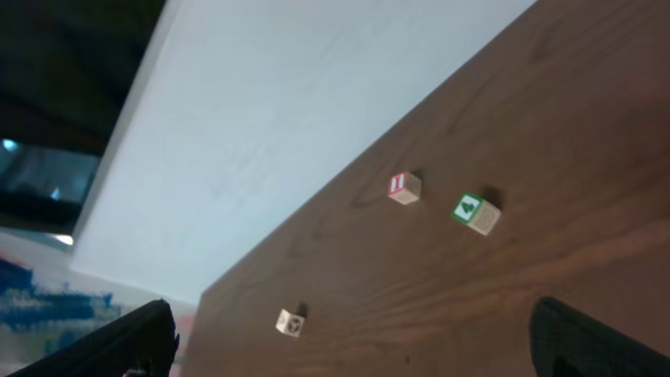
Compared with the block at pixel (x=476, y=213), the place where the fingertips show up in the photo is lower.
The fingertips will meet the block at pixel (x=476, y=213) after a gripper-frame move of 12.4 cm to the right, 9.2 cm down and 24.3 cm forward.
